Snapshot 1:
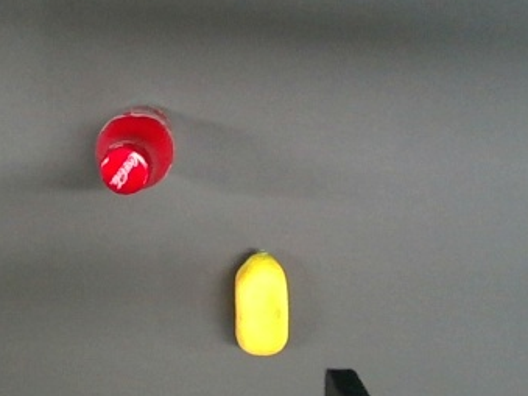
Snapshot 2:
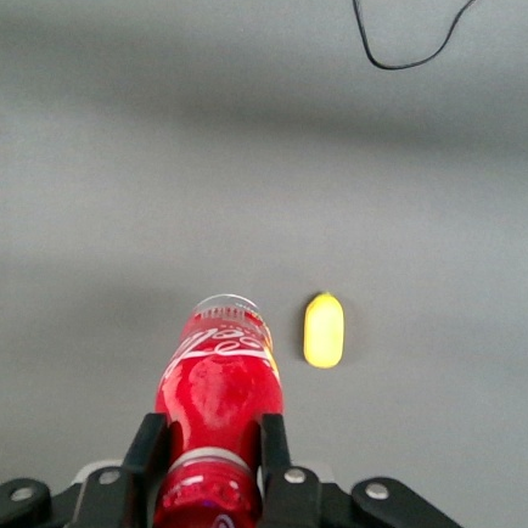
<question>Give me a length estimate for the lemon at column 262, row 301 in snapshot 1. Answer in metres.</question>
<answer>Approximately 0.086 meters</answer>
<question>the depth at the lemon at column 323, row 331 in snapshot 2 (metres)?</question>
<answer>Approximately 0.527 meters</answer>
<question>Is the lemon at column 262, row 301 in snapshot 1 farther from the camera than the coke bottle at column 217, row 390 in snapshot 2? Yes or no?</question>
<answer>Yes</answer>
